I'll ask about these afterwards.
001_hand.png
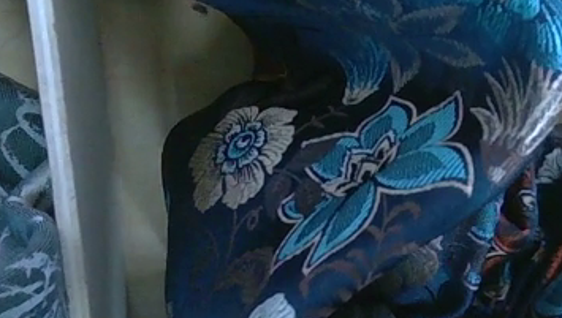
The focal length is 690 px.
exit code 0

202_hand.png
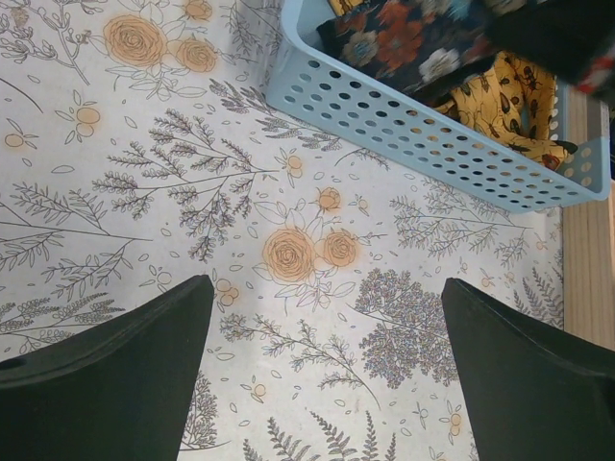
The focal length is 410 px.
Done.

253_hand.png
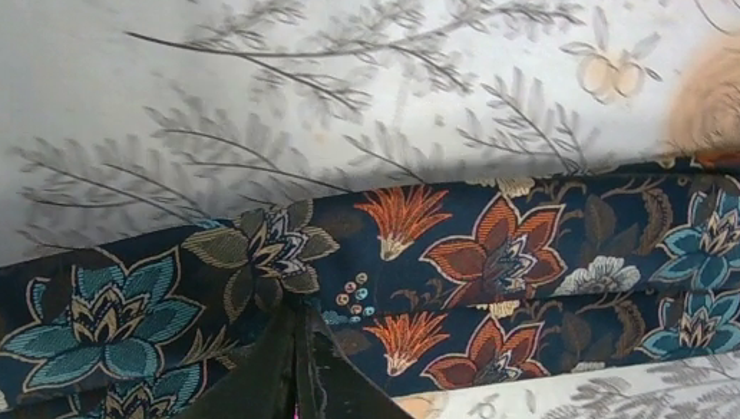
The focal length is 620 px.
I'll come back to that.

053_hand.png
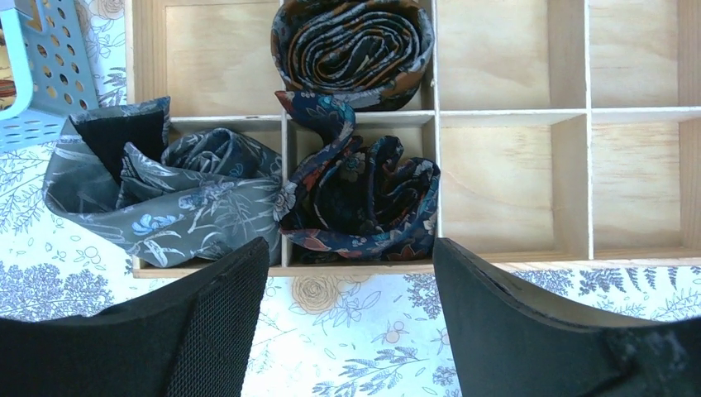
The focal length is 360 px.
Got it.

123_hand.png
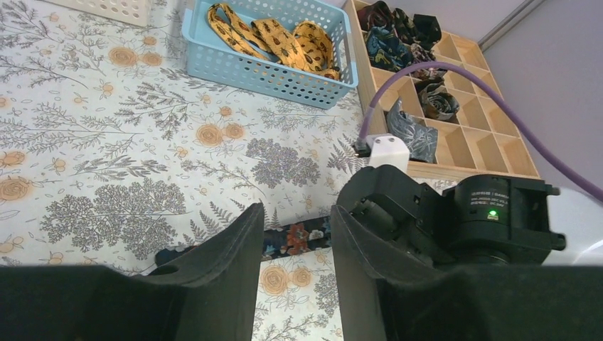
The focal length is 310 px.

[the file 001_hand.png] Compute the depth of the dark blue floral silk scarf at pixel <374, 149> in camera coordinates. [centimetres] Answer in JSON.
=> {"result_cm": 10.2}
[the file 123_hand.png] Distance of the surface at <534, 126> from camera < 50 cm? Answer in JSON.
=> {"result": false}
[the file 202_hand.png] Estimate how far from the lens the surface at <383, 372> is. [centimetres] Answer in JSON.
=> {"result_cm": 30.4}
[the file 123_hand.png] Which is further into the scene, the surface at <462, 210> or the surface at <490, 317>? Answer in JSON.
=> {"result": "surface at <462, 210>"}
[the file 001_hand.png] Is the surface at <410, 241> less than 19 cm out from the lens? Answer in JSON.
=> {"result": true}
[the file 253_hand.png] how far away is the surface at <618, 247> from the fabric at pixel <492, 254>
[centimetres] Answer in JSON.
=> {"result_cm": 3.6}
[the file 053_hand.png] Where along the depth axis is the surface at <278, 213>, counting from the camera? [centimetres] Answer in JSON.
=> {"result_cm": 22.0}
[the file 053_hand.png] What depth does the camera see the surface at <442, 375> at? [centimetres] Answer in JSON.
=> {"result_cm": 30.5}
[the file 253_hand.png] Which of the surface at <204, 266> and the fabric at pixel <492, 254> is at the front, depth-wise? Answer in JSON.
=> {"result": "surface at <204, 266>"}
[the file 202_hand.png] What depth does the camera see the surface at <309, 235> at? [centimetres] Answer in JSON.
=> {"result_cm": 30.7}
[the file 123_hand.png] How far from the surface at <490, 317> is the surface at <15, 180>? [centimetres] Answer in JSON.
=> {"result_cm": 47.5}
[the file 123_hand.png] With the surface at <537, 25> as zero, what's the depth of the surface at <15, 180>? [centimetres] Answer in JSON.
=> {"result_cm": -43.8}
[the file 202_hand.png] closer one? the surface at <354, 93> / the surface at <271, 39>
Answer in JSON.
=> {"result": "surface at <354, 93>"}
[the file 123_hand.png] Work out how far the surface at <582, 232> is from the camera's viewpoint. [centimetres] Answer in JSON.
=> {"result_cm": 21.6}
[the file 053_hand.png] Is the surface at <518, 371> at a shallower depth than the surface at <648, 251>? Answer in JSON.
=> {"result": true}
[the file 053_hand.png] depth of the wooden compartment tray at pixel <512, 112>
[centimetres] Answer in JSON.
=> {"result_cm": 25.5}
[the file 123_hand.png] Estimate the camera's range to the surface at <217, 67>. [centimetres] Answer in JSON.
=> {"result_cm": 48.4}
